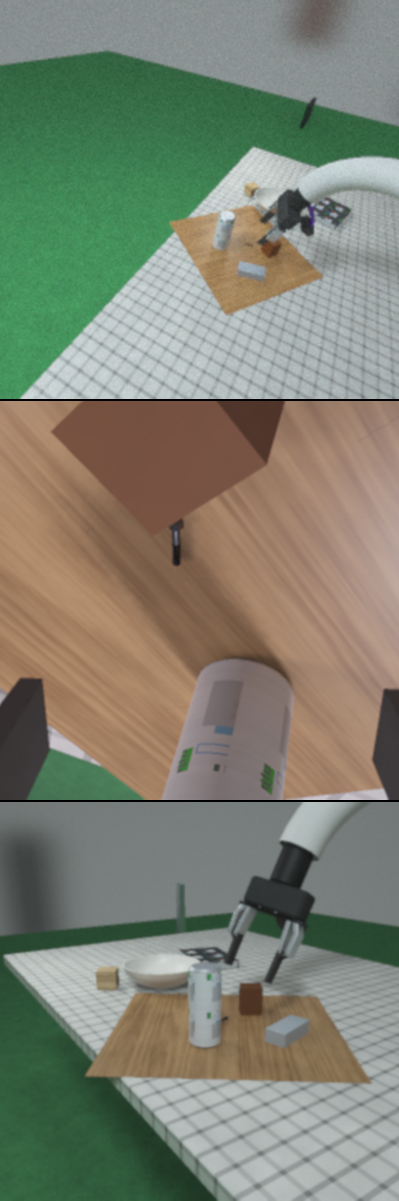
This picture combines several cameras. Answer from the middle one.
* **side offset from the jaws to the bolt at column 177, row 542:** Left by 1.7 cm
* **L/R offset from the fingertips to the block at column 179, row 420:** Left by 0.8 cm
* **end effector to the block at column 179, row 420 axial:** 2.0 cm
